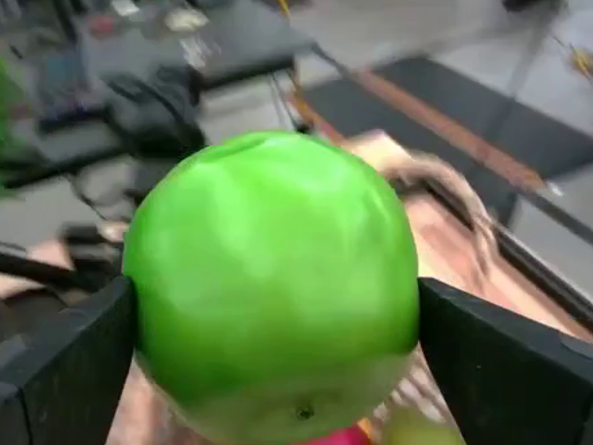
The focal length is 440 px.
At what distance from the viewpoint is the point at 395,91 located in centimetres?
269.9

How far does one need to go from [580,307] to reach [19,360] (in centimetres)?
60.1

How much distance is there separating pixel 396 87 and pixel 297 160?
2.809 meters

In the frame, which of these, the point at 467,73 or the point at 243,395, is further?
the point at 467,73

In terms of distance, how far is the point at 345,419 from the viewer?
10.3cm

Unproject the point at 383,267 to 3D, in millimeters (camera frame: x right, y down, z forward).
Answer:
(18, 9, 94)

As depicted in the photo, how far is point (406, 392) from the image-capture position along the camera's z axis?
0.418m

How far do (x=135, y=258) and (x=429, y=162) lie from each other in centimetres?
23.7

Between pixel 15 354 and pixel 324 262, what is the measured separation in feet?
0.184

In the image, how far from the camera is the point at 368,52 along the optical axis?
10.288 ft

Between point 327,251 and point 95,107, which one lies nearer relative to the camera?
point 327,251

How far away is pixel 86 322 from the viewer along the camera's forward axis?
7.5cm

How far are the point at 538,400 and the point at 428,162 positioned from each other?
23.6cm

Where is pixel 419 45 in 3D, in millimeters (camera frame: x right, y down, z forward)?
(847, -1233, 3164)

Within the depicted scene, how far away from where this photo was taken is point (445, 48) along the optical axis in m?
3.095

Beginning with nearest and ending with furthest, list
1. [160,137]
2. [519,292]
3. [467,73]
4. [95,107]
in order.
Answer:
[160,137] → [519,292] → [95,107] → [467,73]

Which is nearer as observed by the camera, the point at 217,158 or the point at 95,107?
the point at 217,158

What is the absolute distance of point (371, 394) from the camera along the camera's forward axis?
9.9 centimetres

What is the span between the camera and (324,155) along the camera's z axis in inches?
4.06

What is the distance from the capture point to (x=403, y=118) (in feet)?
8.063

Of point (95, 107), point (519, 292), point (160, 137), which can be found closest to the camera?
point (160, 137)

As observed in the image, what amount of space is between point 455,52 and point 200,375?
332.9 centimetres

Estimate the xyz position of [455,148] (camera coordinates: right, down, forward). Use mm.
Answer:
(755, -358, 2225)
